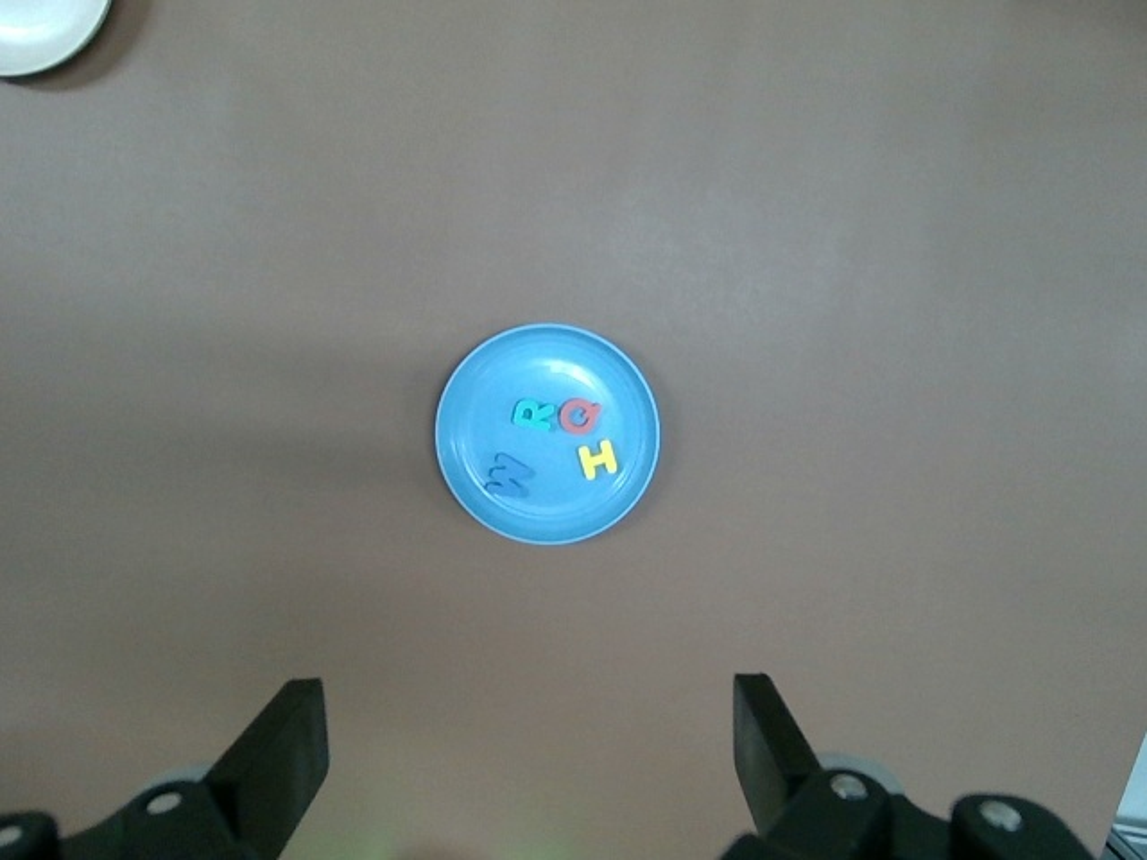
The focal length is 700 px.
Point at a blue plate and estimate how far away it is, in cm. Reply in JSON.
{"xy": [508, 506], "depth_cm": 63.5}
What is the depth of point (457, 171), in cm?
59.4
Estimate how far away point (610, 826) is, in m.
0.705
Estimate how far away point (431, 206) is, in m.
0.599
